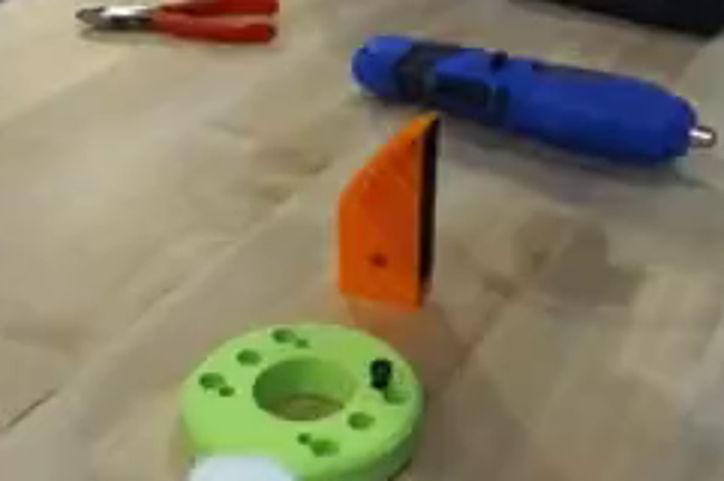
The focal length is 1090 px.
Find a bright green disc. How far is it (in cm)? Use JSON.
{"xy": [298, 395], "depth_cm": 43.2}
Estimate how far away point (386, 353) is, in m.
0.431
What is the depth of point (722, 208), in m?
0.587
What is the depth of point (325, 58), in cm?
72.1
